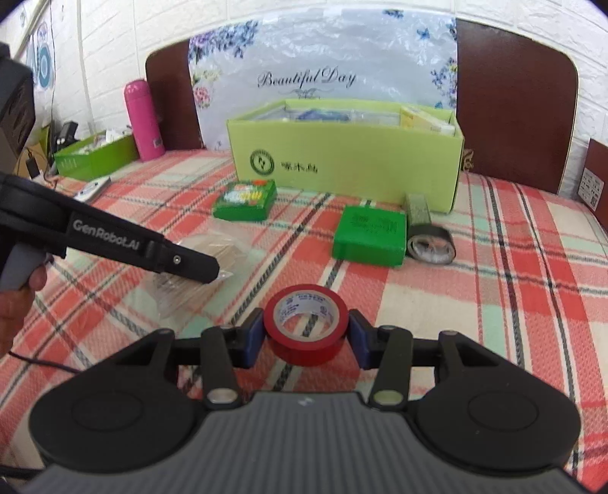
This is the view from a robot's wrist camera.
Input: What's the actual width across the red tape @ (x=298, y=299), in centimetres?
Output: 3.7 centimetres
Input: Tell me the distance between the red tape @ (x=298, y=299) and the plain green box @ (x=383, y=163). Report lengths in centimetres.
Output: 19.8 centimetres
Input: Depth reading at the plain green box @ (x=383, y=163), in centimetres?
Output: 28.0 centimetres
